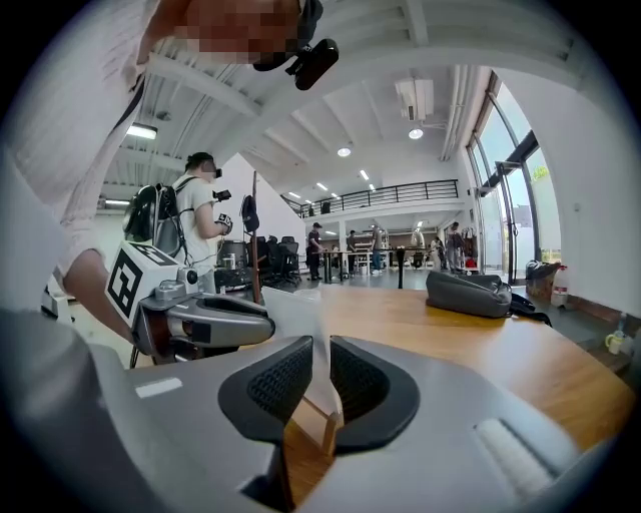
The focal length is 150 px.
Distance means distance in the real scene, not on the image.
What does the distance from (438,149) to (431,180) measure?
128.2 centimetres

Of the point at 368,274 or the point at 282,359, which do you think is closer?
the point at 282,359

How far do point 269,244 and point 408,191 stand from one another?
552.3 centimetres

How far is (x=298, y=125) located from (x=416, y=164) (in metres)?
4.547

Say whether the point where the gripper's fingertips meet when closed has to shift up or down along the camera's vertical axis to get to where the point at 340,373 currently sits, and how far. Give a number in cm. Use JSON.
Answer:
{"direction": "down", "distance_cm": 2.1}

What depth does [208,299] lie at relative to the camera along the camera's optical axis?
6.13 inches

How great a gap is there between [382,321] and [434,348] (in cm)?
18.6

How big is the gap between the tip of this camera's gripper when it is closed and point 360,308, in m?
0.504

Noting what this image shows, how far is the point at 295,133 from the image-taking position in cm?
437.8

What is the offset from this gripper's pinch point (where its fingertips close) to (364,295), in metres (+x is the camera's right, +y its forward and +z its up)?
(0.231, 0.644, -0.129)

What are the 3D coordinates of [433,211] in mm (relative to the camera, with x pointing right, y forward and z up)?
(4287, 4846, 1825)

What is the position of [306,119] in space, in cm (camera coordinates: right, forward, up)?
(-43.8, 384.4, 452.5)

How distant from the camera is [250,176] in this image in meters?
3.478

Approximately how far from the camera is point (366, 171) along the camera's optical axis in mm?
5587

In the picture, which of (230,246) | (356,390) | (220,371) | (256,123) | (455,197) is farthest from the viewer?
(455,197)

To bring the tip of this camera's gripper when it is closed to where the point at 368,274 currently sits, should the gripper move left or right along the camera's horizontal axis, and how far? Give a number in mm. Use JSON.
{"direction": "right", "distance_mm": 1471}

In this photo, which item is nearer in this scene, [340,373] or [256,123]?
[340,373]

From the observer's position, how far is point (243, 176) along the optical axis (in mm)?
3241

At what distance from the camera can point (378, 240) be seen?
14.526 feet

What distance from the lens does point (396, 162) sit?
4988 millimetres

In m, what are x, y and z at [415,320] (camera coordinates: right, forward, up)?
(0.295, 0.409, -0.188)

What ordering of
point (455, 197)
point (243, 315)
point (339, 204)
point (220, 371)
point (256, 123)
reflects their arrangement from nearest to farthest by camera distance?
point (220, 371) → point (243, 315) → point (256, 123) → point (455, 197) → point (339, 204)

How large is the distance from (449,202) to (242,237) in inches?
265.56

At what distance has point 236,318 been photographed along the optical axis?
125 millimetres

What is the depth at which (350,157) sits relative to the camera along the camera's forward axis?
538.5 centimetres

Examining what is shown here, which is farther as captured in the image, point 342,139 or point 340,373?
point 342,139

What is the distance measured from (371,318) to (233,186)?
3.723 m
